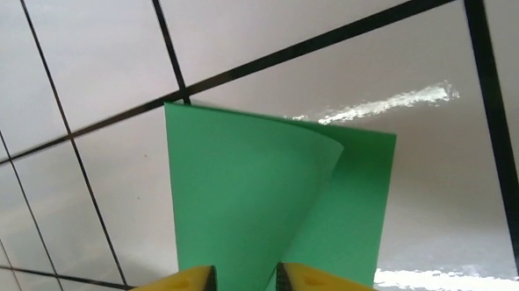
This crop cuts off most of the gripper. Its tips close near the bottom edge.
Prompt: how much do i slide the jaws over and up or down so they're lined up on the green paper sheet at pixel x=270, y=190
Response: Correction is 9 millimeters to the right and 3 millimeters up.

